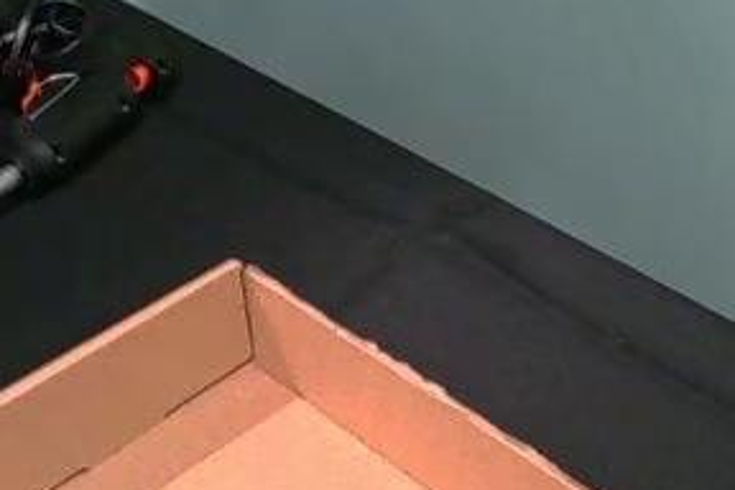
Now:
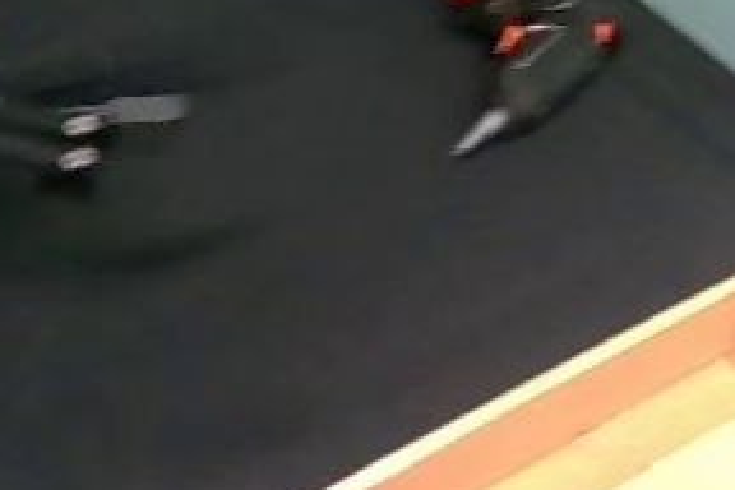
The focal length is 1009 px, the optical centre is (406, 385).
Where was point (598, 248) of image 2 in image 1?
[122, 284]
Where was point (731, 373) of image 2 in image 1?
[260, 378]
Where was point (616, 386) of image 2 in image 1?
[87, 415]
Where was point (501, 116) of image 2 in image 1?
[15, 170]
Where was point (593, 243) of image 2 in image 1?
[117, 279]
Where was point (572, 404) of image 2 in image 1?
[27, 443]
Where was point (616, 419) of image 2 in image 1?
[116, 454]
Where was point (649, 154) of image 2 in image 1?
[190, 182]
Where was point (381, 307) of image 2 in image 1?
out of view
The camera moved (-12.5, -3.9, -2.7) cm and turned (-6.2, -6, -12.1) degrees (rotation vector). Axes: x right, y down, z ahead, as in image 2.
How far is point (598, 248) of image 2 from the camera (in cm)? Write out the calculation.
Match in image 1: (122, 284)
Lens distortion: small
Without the rotation = (122, 284) rotated by (6.2, 6, 12.1) degrees = (267, 130)
Shift in x = 267 - 598 = -331 px
Pixels from centre = 267 - 406 = -139 px
Depth = (focal length * move right - pixels from centre * move ahead) / shift = (1009 * (-12.5) - (-139) * (-2.7)) / (-331) = (-12612.5 - 375.3) / (-331) = -12987.8 / (-331) = 39.2 cm
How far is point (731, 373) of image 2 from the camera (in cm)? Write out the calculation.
Match in image 1: (260, 378)
Lens distortion: small
Without the rotation = (260, 378) rotated by (6.2, 6, 12.1) degrees = (381, 250)
Shift in x = 381 - 731 = -350 px
Pixels from centre = 381 - 406 = -25 px
Depth = (focal length * move right - pixels from centre * move ahead) / shift = (1009 * (-12.5) - (-25) * (-2.7)) / (-350) = (-12612.5 - 67.5) / (-350) = -12680 / (-350) = 36.2 cm
